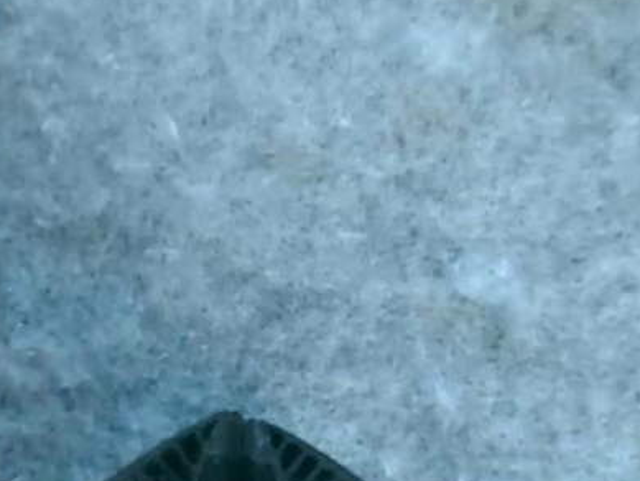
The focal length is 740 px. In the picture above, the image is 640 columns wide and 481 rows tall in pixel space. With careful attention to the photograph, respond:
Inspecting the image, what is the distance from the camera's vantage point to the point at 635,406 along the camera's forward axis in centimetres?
12.8

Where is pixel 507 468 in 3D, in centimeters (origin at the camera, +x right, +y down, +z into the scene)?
(3.2, 3.9, 12.7)

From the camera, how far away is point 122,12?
5.82 inches

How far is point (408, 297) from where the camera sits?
0.134m

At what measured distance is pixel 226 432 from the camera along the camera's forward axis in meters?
0.114

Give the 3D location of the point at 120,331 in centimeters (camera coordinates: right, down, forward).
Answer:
(-3.7, 1.7, 13.6)

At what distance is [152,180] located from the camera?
5.54 inches

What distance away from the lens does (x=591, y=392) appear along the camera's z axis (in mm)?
129

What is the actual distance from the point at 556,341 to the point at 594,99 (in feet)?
0.147

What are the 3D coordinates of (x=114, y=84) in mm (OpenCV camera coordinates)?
(-40, -30, 145)

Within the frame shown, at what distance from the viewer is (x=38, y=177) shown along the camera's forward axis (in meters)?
0.143

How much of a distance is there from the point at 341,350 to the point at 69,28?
0.082 meters

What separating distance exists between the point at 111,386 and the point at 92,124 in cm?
5.0

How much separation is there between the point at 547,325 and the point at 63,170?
3.71 inches

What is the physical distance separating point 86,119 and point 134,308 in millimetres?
38

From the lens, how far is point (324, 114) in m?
0.141

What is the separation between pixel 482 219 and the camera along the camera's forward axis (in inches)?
5.35

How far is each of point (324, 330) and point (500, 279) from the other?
0.033 m
